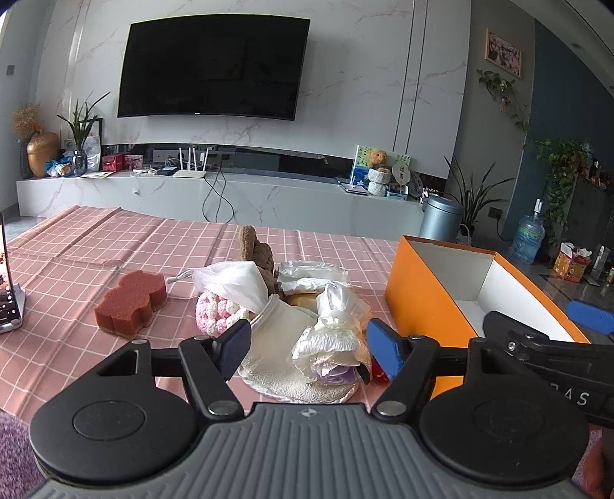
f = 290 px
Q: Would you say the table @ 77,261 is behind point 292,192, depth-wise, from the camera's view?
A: no
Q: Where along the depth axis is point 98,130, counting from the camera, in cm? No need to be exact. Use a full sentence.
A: The depth of point 98,130 is 152 cm.
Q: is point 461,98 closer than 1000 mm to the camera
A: no
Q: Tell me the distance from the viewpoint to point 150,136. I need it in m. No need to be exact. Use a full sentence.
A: From the lens, point 150,136 is about 1.64 m away.
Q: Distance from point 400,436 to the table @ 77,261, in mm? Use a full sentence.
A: As the crow flies, the table @ 77,261 to point 400,436 is 632 mm.
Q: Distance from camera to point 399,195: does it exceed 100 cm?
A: yes
